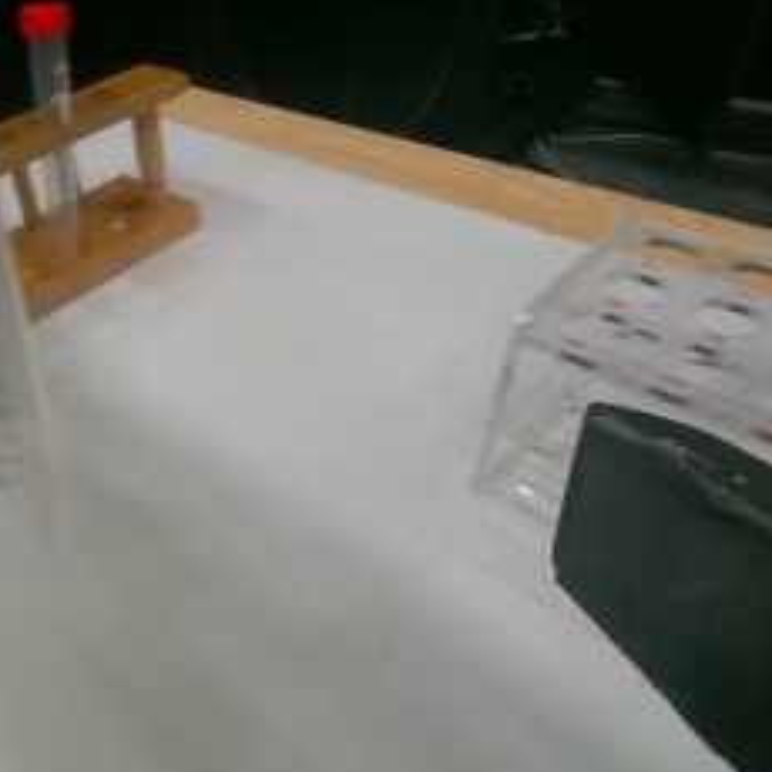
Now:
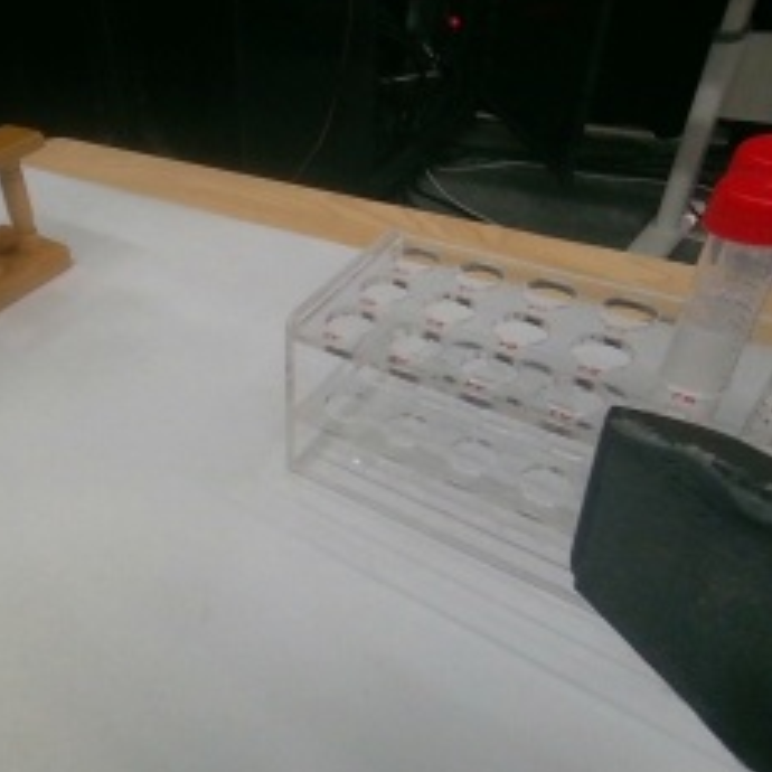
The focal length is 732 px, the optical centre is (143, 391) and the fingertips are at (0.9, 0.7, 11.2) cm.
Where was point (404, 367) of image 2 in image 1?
[671, 387]
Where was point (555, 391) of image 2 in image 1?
out of view
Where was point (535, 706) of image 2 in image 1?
out of view
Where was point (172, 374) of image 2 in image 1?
[325, 359]
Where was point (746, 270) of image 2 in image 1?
out of view
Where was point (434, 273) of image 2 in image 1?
[694, 271]
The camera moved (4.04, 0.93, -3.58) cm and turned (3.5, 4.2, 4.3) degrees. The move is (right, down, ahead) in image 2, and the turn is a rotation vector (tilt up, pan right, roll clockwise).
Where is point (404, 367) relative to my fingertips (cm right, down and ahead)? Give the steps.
In image 1: (671, 387)
Lens distortion: small
Without the rotation = (671, 387) rotated by (-3.5, -4.2, -4.3) degrees = (593, 395)
Shift in x = 593 − 404 = 189 px
Pixels from centre = 593 − 143 = 450 px
Depth = (focal length × move right − pixels from centre × move ahead) ÷ shift = (732 × 4.04 − 450 × (-3.58)) ÷ 189 = (2957.28 − (-1611)) ÷ 189 = 4568.28 ÷ 189 = 24.2 cm
Right of the camera = (x − centre x) × depth ÷ focal length = (404 − 143) × 24.2 ÷ 732 = 8.6 cm
Down from the camera = (y − centre y) × depth ÷ focal length = (367 − 391) × 24.2 ÷ 732 = -0.8 cm
Offset = (right, down, depth) − fingertips = (8.6, -0.8, 24.2) − (0.9, 0.7, 11.2) = (7.7, -1.5, 13.0) cm
Between the fingers? no
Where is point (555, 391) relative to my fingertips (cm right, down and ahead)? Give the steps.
In image 1: out of view, so can't triangulate
Depth ≈ 21.5 cm
Right of the camera = (x − centre x) × depth ÷ focal length = (555 − 143) × 21.5 ÷ 732 = 12.1 cm
Down from the camera = (y − centre y) × depth ÷ focal length = (391 − 391) × 21.5 ÷ 732 = 0.0 cm
Offset = (right, down, depth) − fingertips = (12.1, 0.0, 21.5) − (0.9, 0.7, 11.2) = (11.2, -0.7, 10.3) cm
Between the fingers? no
